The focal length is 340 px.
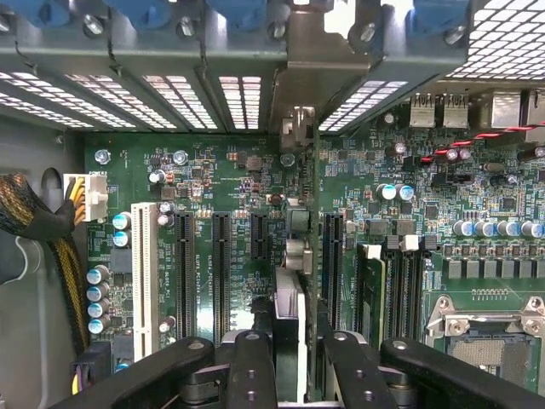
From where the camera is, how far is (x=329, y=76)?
8.8 cm

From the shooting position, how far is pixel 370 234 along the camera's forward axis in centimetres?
18.8

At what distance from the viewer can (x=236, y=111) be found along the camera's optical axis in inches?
5.20

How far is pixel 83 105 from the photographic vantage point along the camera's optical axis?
123 mm

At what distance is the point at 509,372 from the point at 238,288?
17.0 cm

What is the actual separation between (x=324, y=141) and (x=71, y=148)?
137 mm

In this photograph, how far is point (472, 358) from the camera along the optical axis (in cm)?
19.7

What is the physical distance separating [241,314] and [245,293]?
0.041 feet

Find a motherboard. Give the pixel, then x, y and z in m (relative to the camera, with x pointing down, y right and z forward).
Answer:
(238, 196), at (-0.007, -0.018, 0.187)

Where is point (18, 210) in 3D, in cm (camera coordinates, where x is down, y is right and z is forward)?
(0.0, -8.9, 11.6)

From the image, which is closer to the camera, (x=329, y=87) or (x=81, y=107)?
(x=329, y=87)

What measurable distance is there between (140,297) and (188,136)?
0.294 ft

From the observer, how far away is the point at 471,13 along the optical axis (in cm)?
7.6

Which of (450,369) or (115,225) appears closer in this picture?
(450,369)

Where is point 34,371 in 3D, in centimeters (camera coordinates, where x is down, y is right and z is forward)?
(7.5, -11.0, 15.3)

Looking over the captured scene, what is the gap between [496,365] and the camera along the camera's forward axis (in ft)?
0.648

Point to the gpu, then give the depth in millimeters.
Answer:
(299, 256), 137 millimeters

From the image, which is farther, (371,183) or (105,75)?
(371,183)

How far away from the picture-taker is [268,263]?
189 millimetres
